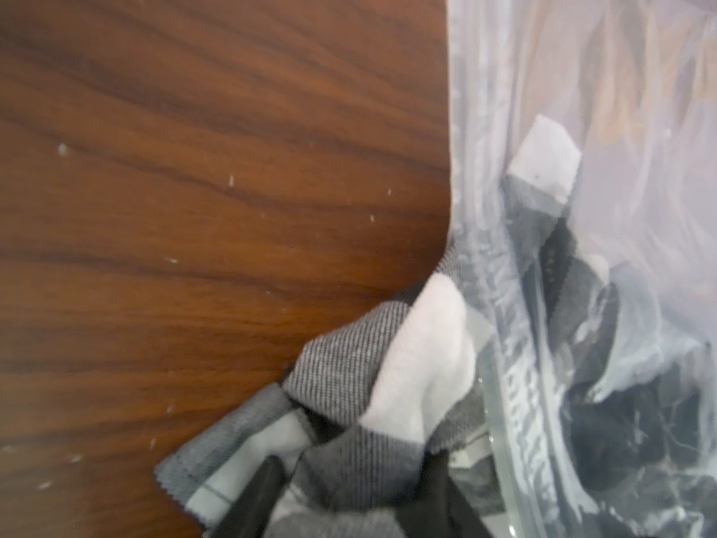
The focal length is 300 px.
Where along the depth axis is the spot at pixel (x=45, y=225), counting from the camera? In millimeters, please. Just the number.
62
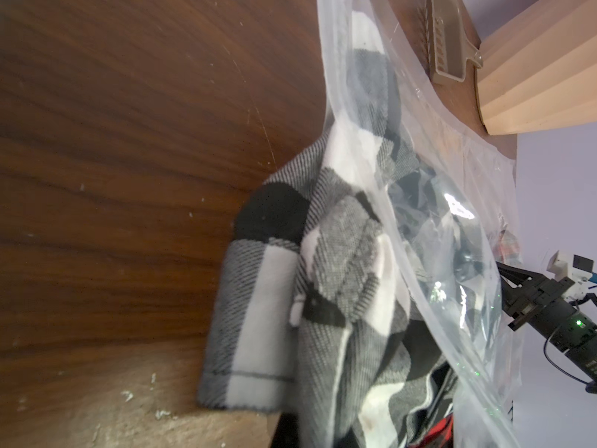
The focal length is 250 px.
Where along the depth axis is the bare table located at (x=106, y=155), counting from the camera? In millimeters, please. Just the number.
113
